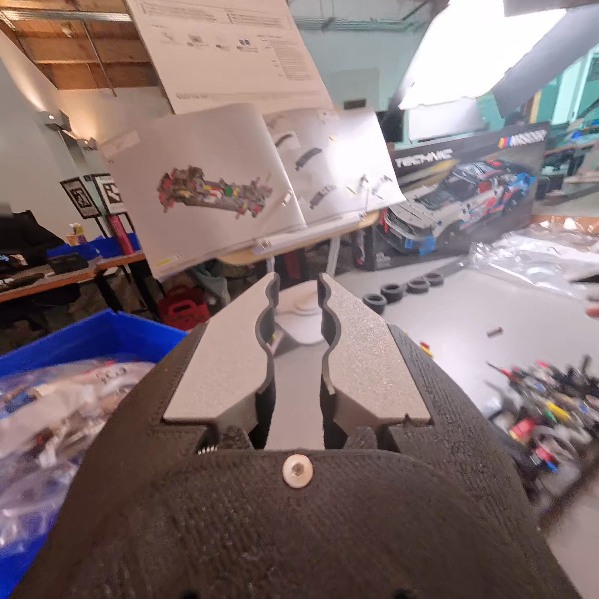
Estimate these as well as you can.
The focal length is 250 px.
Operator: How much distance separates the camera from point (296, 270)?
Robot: Maybe 223.8 cm.
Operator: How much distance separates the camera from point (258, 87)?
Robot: Maybe 41.2 cm.
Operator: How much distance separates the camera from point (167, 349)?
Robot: Maybe 33.8 cm.
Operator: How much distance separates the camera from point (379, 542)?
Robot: Maybe 4.1 cm.
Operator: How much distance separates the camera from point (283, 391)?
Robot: Maybe 33.3 cm.
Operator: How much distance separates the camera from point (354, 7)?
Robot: Maybe 385.6 cm.
